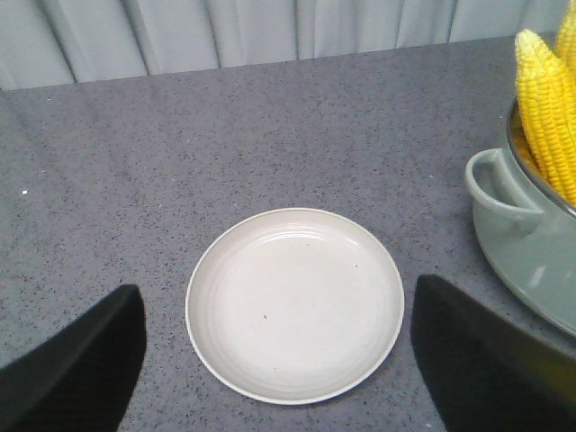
<question>Reading the camera's view from left to right, is the gripper reached before the corn?</question>
<answer>yes</answer>
<question>Which of the image's two halves, right or left, should you print if you want the corn in the print?</question>
<answer>right</answer>
<question>If I push the pale green electric pot near x=525, y=224 from its right side, will it move away from the centre or toward the centre of the photo?</question>
<answer>toward the centre</answer>
